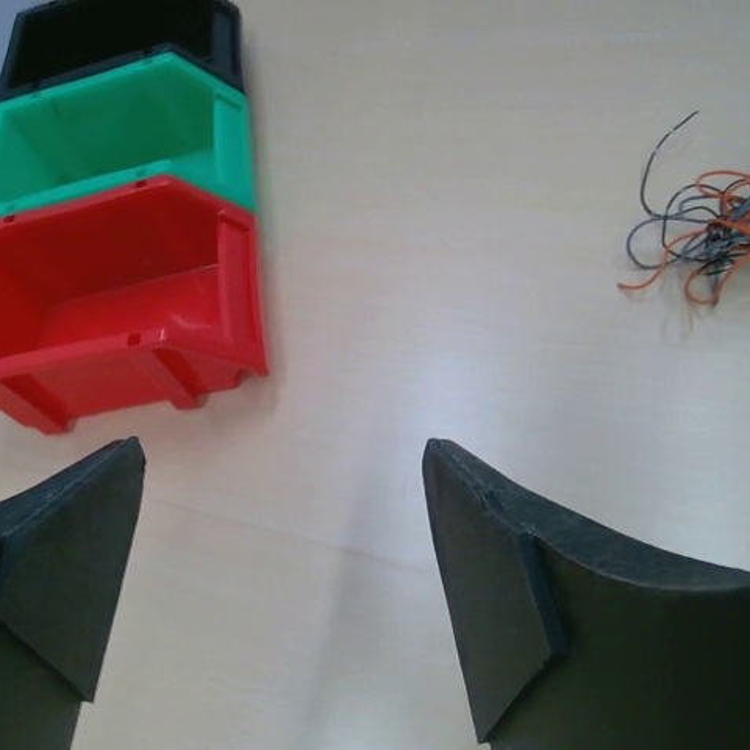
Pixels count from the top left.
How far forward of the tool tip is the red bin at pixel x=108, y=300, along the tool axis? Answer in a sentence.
The approach depth from the fingertips to the red bin at pixel x=108, y=300 is about 23.5 centimetres.
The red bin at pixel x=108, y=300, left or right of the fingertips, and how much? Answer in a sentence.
Compared with the fingertips, the red bin at pixel x=108, y=300 sits off to the side by 13.2 centimetres left.
